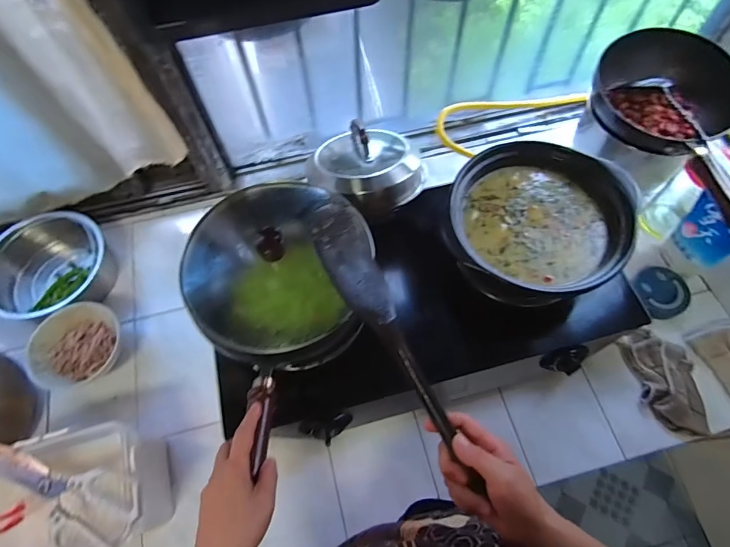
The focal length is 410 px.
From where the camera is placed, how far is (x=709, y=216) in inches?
25.97

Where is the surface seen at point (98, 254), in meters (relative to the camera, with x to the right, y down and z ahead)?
(-0.489, -0.033, 0.769)

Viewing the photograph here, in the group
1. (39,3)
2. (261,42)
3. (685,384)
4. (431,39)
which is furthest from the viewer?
(431,39)

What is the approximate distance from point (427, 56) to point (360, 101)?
0.523 ft

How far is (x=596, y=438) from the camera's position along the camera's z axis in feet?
2.109

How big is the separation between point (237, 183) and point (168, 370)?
398mm

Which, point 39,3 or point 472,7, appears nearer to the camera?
point 39,3

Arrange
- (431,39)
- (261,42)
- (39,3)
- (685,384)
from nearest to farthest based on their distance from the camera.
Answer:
(39,3) < (685,384) < (261,42) < (431,39)

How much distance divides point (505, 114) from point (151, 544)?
41.07 inches

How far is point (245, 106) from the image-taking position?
82.1 cm

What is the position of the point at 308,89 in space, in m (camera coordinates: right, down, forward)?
(-0.111, -0.368, 0.845)

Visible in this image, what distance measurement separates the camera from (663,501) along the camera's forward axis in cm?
119.1

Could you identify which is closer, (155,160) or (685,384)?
(685,384)

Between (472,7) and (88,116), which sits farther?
(472,7)

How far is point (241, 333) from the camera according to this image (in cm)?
62.8

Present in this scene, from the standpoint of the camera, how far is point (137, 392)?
27.84 inches

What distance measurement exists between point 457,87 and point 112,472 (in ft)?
3.094

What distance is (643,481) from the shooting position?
122.2cm

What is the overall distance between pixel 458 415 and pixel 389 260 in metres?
0.435

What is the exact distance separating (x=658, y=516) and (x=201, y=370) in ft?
4.406

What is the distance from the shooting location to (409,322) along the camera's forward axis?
737mm

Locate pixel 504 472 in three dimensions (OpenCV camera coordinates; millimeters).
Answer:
(126, 181, 367)

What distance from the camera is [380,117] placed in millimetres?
927
